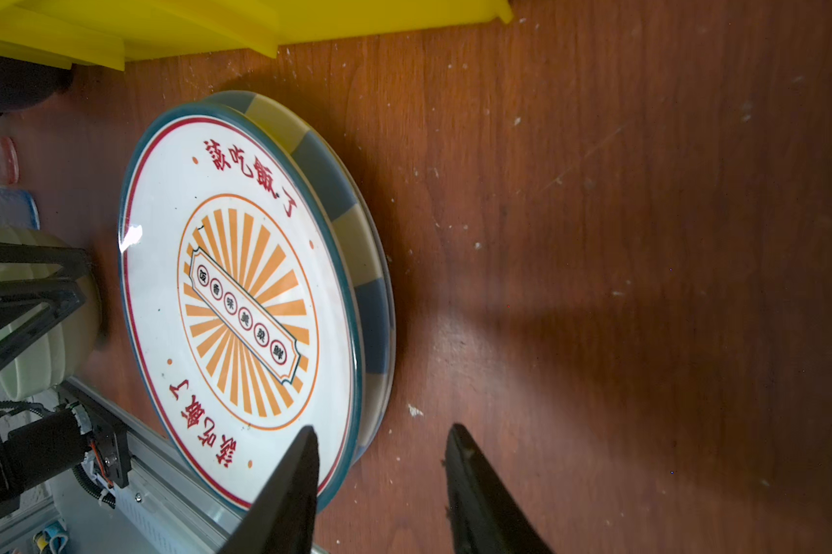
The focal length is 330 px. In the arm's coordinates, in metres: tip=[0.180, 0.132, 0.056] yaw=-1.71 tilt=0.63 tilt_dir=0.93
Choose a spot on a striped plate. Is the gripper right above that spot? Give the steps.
Striped plate: at (335, 179)
Spot straight below the gripper: (442, 366)
Offset right in the picture ≈ -0.039 m
Offset up in the picture ≈ 0.071 m
Picture right, in the arm's axes = (cos(yaw), sin(yaw)) = (cos(-1.71), sin(-1.71)) = (-0.139, -0.990)
Picture up, in the arm's axes = (-sin(yaw), cos(yaw)) = (0.990, -0.139)
Move = offset right * picture right + offset up * picture up = -0.039 * (-0.139, -0.990) + 0.071 * (0.990, -0.139) = (0.076, 0.029) m
Target = tip + move = (0.180, 0.132) + (0.076, 0.029) = (0.256, 0.161) m
Distance to move = sqrt(0.076^2 + 0.029^2) = 0.081 m
Lined up (within 0.02 m)? 0.081 >= 0.02, so no
